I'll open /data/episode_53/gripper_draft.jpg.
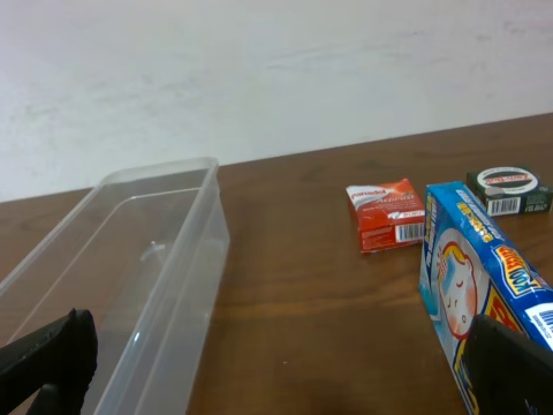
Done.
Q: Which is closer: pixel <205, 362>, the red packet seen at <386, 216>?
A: Pixel <205, 362>.
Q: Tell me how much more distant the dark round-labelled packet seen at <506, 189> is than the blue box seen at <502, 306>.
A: Approximately 196 millimeters.
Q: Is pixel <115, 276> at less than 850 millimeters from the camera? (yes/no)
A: Yes.
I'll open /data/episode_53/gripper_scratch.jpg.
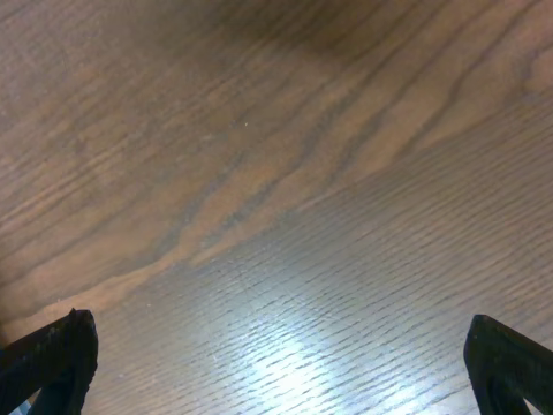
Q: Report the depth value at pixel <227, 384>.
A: Approximately 247 millimeters.
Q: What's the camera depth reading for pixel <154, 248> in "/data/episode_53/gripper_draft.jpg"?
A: Approximately 444 millimeters.
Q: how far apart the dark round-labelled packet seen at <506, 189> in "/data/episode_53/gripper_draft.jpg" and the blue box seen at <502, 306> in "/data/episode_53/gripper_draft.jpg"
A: Approximately 241 millimeters.
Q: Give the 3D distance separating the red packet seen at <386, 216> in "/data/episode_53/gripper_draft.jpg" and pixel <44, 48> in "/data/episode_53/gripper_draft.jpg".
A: Approximately 528 millimeters.
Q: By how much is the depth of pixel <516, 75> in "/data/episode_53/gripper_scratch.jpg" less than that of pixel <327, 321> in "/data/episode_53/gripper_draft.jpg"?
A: 107 millimeters.
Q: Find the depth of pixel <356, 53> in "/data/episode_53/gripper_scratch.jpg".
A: Approximately 211 millimeters.
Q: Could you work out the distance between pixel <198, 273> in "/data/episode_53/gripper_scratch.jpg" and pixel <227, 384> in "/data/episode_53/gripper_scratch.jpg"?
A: Approximately 77 millimeters.
